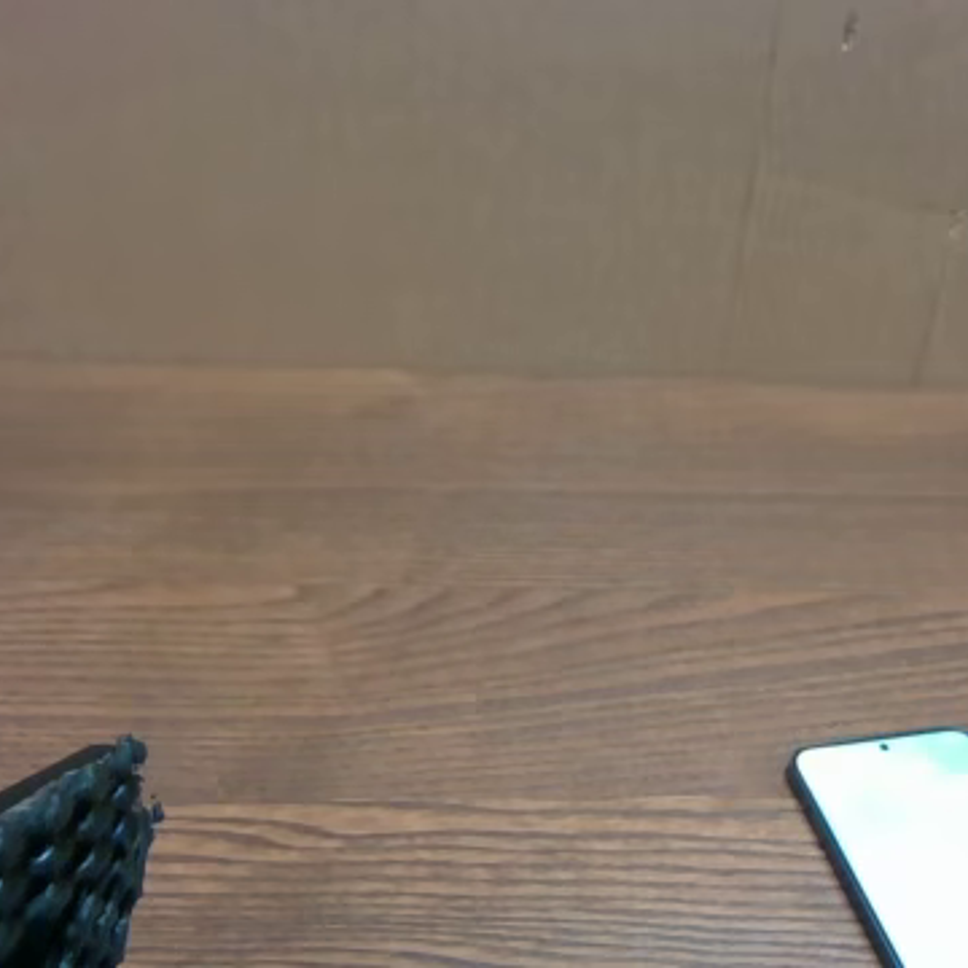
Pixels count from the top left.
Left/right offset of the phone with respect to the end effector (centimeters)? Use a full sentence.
The off-center distance of the phone from the gripper centerline is 12.2 centimeters to the right.
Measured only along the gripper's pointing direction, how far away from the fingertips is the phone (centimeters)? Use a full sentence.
Counting only the direction the gripper points, the phone is ahead of the jaw tips by 15.0 centimeters.
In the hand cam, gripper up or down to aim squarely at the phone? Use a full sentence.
Pointing the TCP at the phone means moving it in the image down.
